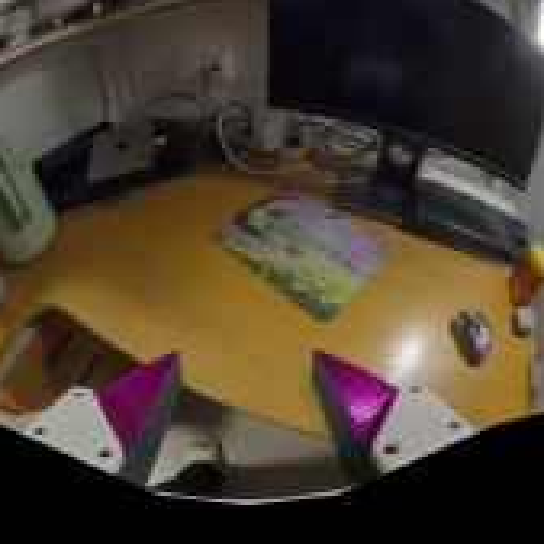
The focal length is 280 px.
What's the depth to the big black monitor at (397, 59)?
Estimated at 319 millimeters.
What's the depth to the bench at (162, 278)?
Estimated at 443 millimeters.
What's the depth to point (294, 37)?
Estimated at 345 millimeters.
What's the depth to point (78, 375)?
Estimated at 614 millimeters.
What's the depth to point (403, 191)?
Estimated at 589 millimeters.
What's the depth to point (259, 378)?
Estimated at 352 millimeters.
